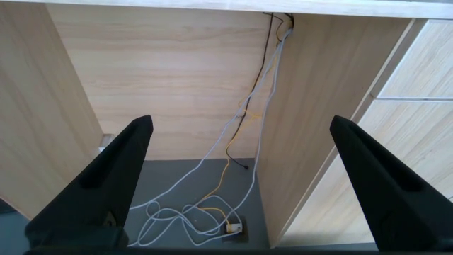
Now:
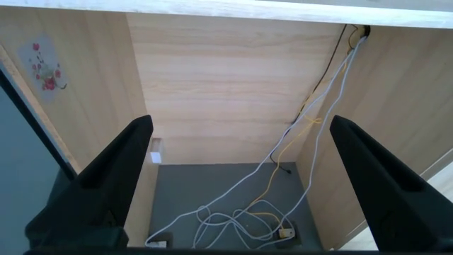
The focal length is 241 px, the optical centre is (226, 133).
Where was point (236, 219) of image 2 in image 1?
[185, 214]
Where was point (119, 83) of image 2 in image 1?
[33, 76]
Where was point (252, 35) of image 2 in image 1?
[178, 29]
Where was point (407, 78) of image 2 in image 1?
[313, 69]
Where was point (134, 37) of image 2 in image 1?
[60, 33]
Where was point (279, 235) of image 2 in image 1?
[227, 230]
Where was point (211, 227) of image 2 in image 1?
[159, 222]
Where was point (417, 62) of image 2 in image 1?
[318, 52]
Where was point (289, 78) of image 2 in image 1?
[227, 73]
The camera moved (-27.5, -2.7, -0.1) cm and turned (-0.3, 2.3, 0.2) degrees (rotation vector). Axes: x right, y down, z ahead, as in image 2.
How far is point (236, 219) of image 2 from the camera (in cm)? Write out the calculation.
In image 1: (185, 214)
Lens distortion: small
Corrected for the turn = (185, 214) rotated by (0.3, -2.3, -0.2) degrees = (175, 213)
Shift in x = 175 - 236 = -61 px
Pixels from centre = 175 - 226 = -51 px
Depth = (focal length * move right - pixels from centre * move ahead) / shift = (241 * (-27.5) - (-51) * (-0.1)) / (-61) = (-6627.5 - 5.1) / (-61) = -6632.6 / (-61) = 108.7 cm
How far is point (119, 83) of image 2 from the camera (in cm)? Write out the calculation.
In image 1: (33, 76)
Lens distortion: small
Corrected for the turn = (33, 76) rotated by (0.3, -2.3, -0.2) degrees = (16, 73)
Shift in x = 16 - 119 = -103 px
Pixels from centre = 16 - 226 = -210 px
Depth = (focal length * move right - pixels from centre * move ahead) / shift = (241 * (-27.5) - (-210) * (-0.1)) / (-103) = (-6627.5 - 21) / (-103) = -6648.5 / (-103) = 64.5 cm
